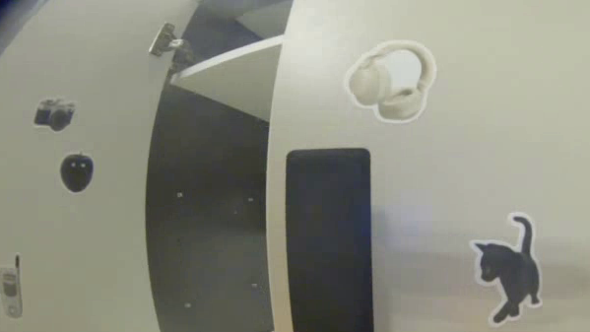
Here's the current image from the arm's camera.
### Could you estimate how far the surface at (204, 285) is from the camera? Use inches.
15.6 inches.

### Depth estimate for the surface at (474, 221), please. Use inches.
5.2 inches.

### Tell which is farther away: the surface at (188, 198) or the surface at (296, 159).
The surface at (188, 198).

